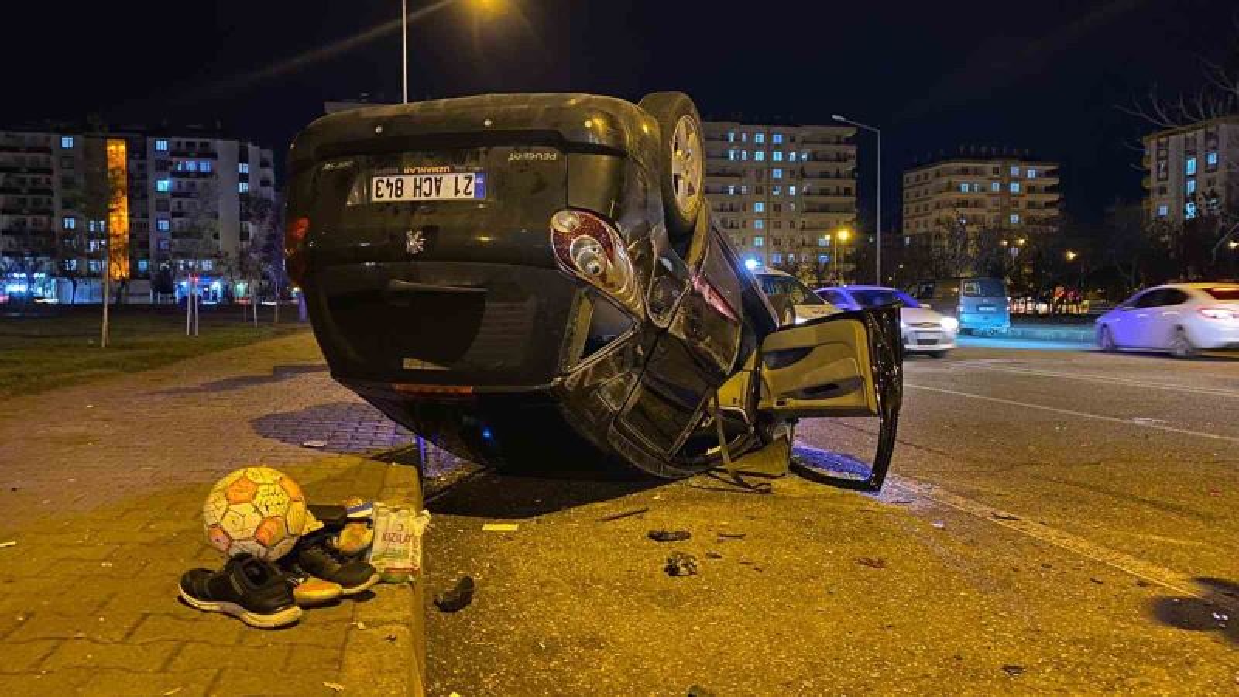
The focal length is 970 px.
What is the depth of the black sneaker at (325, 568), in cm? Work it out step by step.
Edges: (293, 547), (375, 584)
Real span across the line of sight: about 35.9 cm
Span in the image = sqrt((375 - 293)^2 + (584 - 547)^2) = 90 px
Depth = focal length * real span / span in the image = 970 * 35.9 / 90 = 386.9 cm
